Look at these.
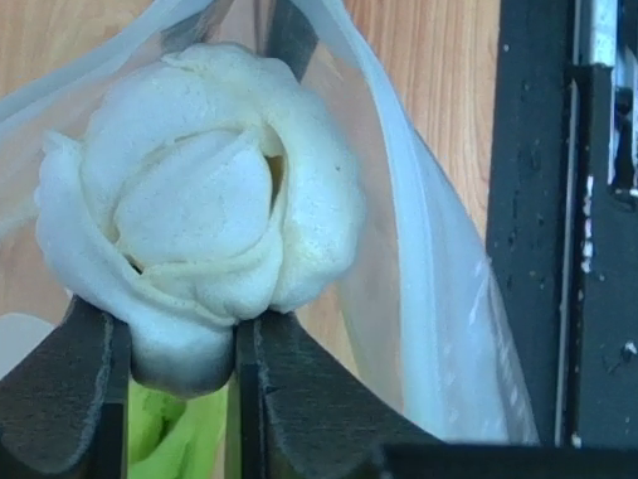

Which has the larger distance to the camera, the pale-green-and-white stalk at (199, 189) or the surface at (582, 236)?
The surface at (582, 236) is deeper.
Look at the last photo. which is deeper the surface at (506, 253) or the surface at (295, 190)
The surface at (506, 253) is the more distant one.
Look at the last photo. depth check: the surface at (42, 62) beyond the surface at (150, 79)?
yes
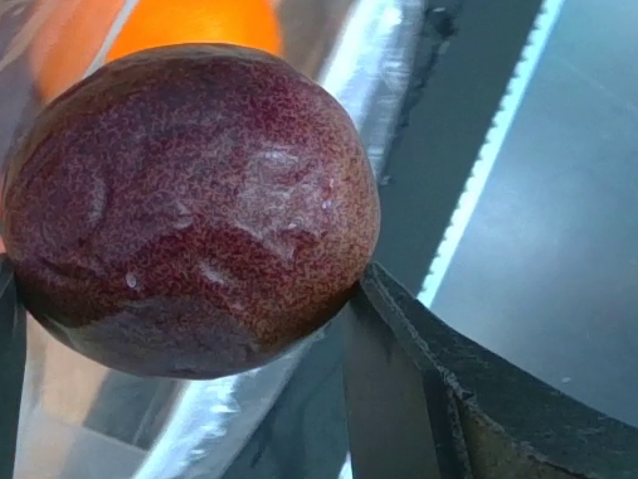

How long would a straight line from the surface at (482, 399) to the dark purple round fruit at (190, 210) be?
I'd say 5.0 cm.
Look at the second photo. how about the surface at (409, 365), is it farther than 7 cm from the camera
yes
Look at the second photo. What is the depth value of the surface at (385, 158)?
It's roughly 47.2 cm from the lens.
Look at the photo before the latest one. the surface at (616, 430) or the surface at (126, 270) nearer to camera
The surface at (126, 270) is closer to the camera.
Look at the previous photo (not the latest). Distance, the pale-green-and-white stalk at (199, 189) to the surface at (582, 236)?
Around 28.5 cm.
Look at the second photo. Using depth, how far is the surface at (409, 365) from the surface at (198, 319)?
I'd say 3.7 cm.
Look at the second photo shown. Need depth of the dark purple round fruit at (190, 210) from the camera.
Around 11.9 cm.
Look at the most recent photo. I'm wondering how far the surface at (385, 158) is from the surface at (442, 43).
Close to 7.5 cm.
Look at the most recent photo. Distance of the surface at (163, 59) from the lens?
Looks like 12.6 cm.
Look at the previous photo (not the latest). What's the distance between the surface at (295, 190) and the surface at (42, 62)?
28.2 cm
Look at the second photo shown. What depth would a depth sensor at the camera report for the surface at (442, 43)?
Its depth is about 47.8 cm.
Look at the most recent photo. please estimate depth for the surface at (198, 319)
12.5 cm from the camera.
